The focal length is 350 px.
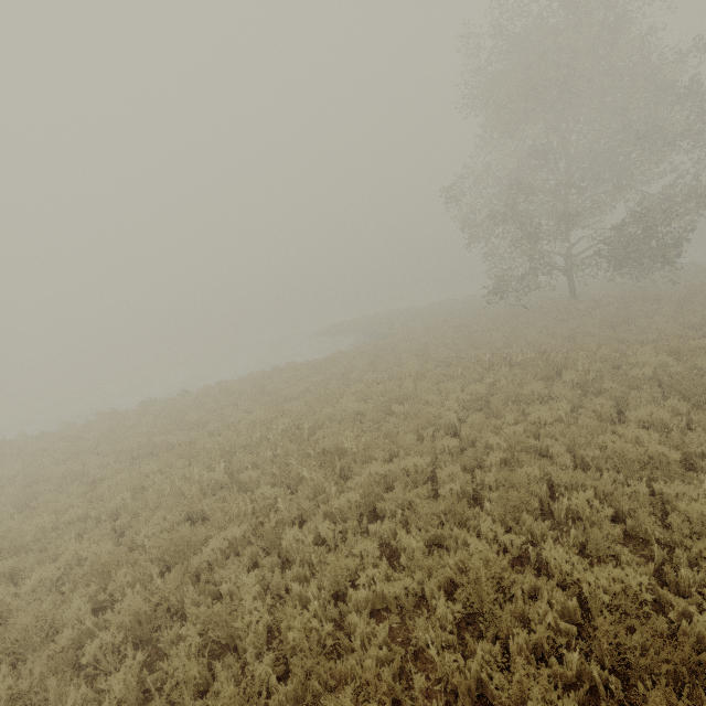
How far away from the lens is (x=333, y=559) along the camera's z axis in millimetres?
5324

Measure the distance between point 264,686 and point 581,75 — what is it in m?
25.9

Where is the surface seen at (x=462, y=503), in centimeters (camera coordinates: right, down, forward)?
(186, 255, 598)

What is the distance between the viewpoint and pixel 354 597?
4.90 meters

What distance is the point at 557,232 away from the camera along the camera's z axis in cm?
2044

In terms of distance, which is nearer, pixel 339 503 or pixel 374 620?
pixel 374 620

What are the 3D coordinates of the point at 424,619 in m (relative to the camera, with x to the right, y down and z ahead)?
(0.94, 3.54, 4.69)

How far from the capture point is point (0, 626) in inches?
234

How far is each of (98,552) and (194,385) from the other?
17.9m

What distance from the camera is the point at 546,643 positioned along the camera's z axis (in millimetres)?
4023

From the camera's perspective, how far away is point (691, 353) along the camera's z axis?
11094mm

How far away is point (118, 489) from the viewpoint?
8.88 m

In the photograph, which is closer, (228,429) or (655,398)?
(655,398)

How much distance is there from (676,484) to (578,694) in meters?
4.03

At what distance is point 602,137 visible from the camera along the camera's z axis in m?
20.2

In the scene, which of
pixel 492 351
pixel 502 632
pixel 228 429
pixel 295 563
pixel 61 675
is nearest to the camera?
pixel 502 632

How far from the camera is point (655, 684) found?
3.23 metres

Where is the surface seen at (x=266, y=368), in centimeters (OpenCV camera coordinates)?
(-594, 110, 2420)

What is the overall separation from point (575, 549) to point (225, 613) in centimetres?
484

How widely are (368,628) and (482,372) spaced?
1031 centimetres

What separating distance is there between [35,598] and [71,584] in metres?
0.47

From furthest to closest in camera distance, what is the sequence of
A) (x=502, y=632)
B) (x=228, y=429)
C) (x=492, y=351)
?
(x=492, y=351)
(x=228, y=429)
(x=502, y=632)

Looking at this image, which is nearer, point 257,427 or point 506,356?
point 257,427
